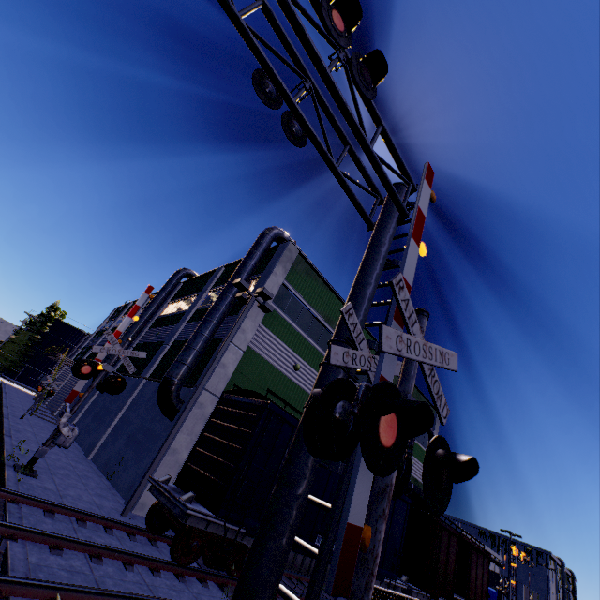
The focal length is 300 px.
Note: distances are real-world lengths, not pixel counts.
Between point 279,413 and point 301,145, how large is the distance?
26.7ft

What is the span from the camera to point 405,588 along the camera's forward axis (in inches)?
559

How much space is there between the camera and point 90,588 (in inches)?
201

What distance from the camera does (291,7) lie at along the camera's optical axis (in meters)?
4.20

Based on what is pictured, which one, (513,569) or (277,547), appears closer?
(277,547)

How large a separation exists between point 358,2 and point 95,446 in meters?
21.8

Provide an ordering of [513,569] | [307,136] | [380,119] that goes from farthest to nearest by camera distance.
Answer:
[513,569]
[307,136]
[380,119]

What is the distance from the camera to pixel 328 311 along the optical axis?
2072 cm

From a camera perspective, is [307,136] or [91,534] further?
[91,534]

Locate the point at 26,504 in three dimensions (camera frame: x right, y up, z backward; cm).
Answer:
(-686, -514, -753)

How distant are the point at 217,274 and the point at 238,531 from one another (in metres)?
18.3

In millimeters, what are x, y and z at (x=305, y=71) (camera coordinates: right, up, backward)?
(96, 4239, -5570)

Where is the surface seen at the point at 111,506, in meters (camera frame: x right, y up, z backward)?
(-6.68, -7.31, -10.60)

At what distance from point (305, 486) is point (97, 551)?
6537mm

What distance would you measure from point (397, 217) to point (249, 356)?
38.0ft

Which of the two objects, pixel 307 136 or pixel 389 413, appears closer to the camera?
pixel 389 413

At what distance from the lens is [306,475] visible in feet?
12.0

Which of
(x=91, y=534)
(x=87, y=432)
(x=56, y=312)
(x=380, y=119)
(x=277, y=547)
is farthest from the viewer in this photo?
(x=56, y=312)

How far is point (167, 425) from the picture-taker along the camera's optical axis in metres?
13.9

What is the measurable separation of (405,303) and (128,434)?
17.6m

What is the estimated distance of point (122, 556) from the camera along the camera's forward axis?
23.1 feet

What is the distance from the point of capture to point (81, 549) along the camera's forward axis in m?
6.55

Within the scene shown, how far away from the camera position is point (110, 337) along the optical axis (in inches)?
468
